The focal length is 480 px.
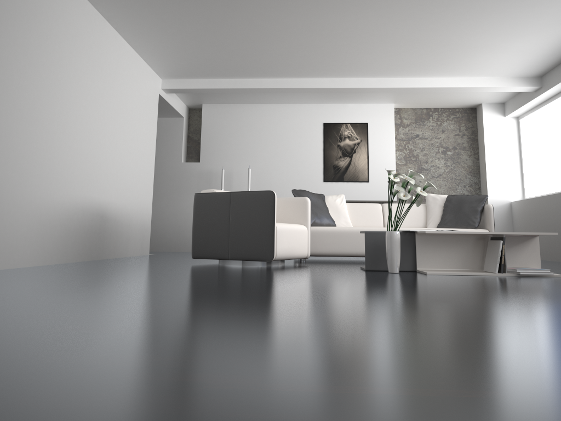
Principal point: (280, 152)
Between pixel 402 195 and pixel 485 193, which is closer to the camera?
pixel 402 195

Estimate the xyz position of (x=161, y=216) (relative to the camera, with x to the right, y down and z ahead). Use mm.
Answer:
(-1979, 1057, 8012)

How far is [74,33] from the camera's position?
175 inches

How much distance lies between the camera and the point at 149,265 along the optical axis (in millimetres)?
4219

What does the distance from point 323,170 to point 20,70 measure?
519cm

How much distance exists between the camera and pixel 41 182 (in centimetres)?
391

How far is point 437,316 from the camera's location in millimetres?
1595

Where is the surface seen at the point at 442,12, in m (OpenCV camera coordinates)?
(1.62, -1.41, 4.84)

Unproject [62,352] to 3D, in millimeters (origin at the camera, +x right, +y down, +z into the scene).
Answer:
(-469, 428, 1036)

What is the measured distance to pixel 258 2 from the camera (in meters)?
4.69

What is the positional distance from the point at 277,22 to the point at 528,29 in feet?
8.89

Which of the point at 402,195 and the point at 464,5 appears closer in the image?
the point at 402,195

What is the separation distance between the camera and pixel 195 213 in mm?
4555

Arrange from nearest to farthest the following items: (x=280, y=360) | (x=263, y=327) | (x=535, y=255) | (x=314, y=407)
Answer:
1. (x=314, y=407)
2. (x=280, y=360)
3. (x=263, y=327)
4. (x=535, y=255)

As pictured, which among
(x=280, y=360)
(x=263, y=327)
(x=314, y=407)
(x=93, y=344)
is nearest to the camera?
(x=314, y=407)

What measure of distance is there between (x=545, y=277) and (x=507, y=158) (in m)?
4.84

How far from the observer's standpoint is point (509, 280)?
3.08 m

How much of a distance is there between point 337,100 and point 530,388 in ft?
23.8

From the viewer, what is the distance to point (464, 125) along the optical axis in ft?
27.1

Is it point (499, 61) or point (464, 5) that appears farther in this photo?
point (499, 61)

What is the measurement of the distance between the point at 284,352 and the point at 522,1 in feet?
15.1

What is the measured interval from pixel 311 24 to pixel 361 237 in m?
2.39

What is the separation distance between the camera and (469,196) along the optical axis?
5736mm
